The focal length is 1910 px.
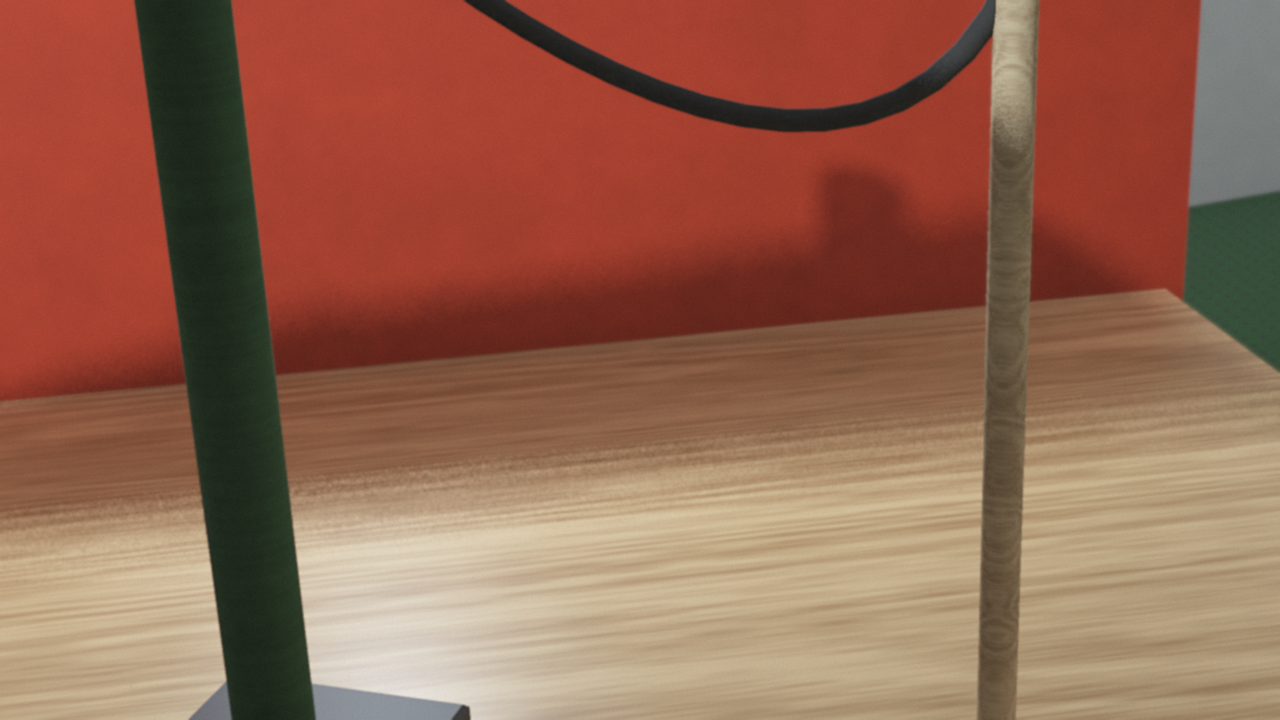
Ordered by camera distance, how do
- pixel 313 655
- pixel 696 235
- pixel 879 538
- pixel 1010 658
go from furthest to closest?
pixel 696 235
pixel 879 538
pixel 313 655
pixel 1010 658

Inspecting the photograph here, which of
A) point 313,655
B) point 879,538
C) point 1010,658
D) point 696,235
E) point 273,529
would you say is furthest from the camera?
point 696,235

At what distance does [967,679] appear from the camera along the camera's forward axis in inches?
30.07

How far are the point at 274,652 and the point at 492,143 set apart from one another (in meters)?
0.482

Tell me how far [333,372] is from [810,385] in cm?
28.0

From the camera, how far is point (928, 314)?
1.169 metres

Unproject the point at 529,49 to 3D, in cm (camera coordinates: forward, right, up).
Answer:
(107.6, -6.2, 17.5)

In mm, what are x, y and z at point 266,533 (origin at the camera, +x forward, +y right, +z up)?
(653, -128, -59)

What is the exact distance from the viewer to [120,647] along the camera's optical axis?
81.8 cm

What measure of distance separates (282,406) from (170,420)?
0.062 meters

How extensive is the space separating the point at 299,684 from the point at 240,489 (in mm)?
81

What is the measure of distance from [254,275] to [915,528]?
15.14 inches

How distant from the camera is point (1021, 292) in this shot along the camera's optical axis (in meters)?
0.544

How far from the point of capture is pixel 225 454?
2.098 ft

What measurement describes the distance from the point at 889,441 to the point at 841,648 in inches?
8.58

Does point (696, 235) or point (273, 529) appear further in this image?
point (696, 235)

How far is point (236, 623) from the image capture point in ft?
2.176

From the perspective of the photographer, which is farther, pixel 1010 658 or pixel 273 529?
pixel 273 529

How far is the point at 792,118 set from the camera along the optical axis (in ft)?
1.800

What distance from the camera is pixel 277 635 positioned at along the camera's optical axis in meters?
0.666

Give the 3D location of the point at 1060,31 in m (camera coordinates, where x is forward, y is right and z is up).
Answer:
(1.125, 0.248, 0.194)

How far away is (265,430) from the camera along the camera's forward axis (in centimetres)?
64.2

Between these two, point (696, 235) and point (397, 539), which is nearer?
point (397, 539)
